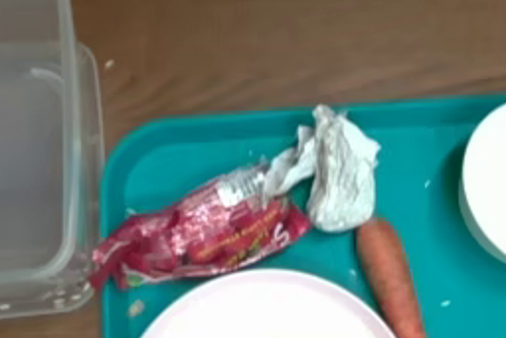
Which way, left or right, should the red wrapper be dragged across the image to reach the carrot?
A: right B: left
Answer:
A
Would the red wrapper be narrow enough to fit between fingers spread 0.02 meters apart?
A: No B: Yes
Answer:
A
